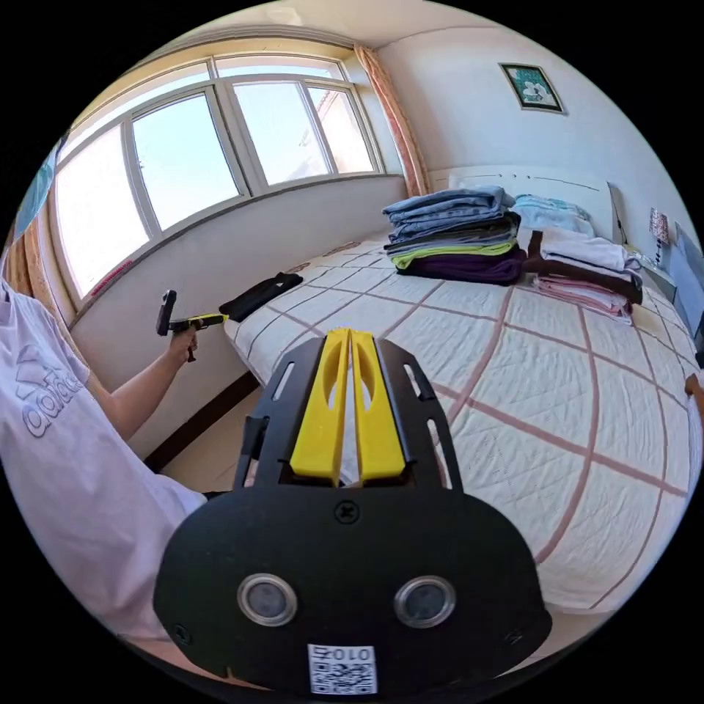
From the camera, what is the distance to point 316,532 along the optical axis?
40 mm

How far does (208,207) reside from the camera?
28.24 inches

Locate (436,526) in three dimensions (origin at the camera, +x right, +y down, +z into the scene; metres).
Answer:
(0.023, 0.043, 0.040)

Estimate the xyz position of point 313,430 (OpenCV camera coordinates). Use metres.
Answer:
(-0.013, 0.025, 0.071)

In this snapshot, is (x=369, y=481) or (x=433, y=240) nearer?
(x=369, y=481)

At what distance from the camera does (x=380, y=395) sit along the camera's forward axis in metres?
0.08

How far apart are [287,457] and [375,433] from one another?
0.03m

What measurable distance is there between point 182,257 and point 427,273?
1.11 metres

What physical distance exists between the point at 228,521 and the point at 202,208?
128.1 centimetres

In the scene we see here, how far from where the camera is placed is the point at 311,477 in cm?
6.0

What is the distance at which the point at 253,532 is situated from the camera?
3.8 cm

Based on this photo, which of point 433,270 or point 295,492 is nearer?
point 295,492

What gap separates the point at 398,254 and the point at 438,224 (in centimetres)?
13.5

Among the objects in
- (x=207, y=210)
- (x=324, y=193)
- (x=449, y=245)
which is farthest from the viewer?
(x=324, y=193)

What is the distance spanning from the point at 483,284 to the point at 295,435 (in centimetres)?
50.7

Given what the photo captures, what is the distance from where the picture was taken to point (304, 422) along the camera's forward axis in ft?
0.24

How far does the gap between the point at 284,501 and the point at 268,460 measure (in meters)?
0.02

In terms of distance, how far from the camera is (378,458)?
0.207 ft

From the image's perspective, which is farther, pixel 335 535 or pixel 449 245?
pixel 449 245

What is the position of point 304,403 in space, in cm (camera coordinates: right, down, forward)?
(-1.8, 1.7, 7.9)

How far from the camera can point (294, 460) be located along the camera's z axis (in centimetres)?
6.2

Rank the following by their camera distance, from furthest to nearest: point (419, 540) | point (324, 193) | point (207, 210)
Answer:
1. point (324, 193)
2. point (207, 210)
3. point (419, 540)

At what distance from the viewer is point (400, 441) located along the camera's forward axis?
2.67 inches
